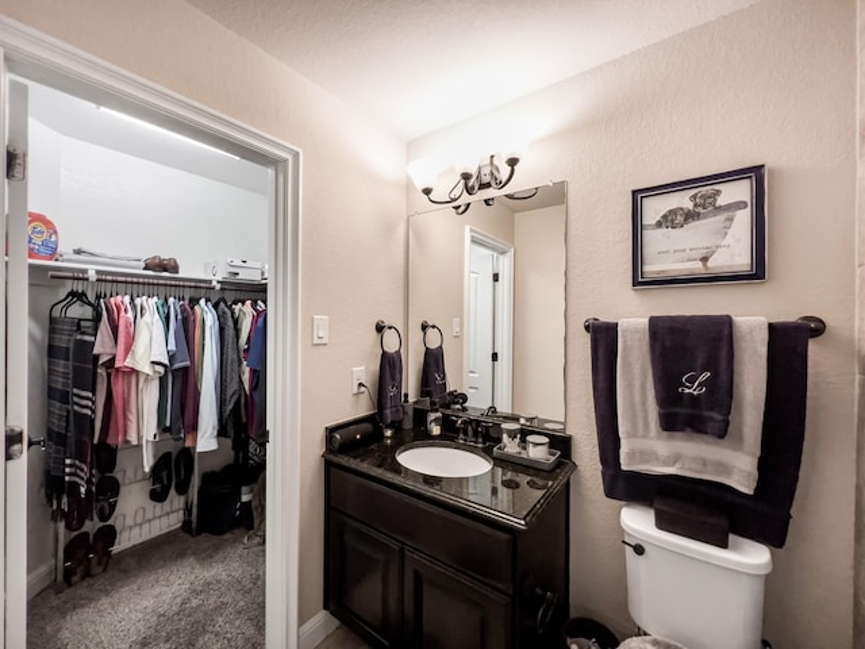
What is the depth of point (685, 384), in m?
1.080
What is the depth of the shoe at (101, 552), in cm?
193.0
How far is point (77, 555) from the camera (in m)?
1.850
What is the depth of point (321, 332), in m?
1.529
